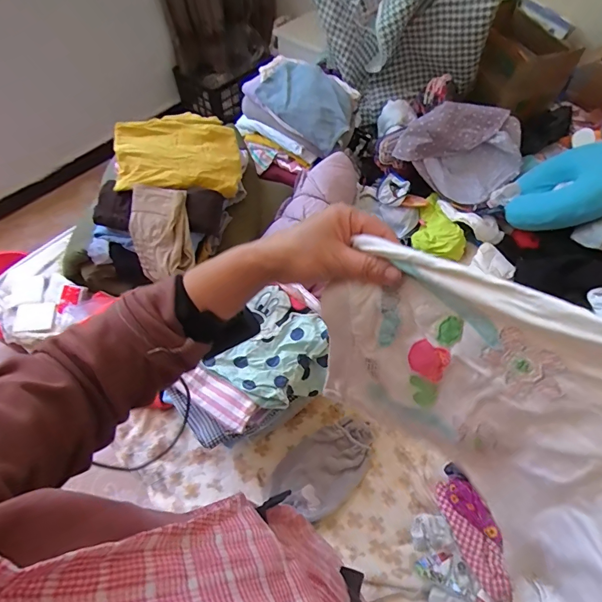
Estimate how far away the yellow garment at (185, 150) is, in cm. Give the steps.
Endpoints: (113, 148), (240, 158)
Physical size ≈ 31.3 cm
Size in the image = √((240 − 113)² + (158 − 148)²) = 127 px
Focal length ≈ 400 px
Distance = focal length × physical size ÷ size in the image = 400 × 31.3 ÷ 127 = 98.6 cm
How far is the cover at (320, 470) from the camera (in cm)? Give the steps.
Endpoints: (365, 422), (296, 511)
Physical size ≈ 22.9 cm
Size in the image = √((365 − 296)² + (511 − 422)²) = 113 px
Distance = focal length × physical size ÷ size in the image = 400 × 22.9 ÷ 113 = 81.1 cm
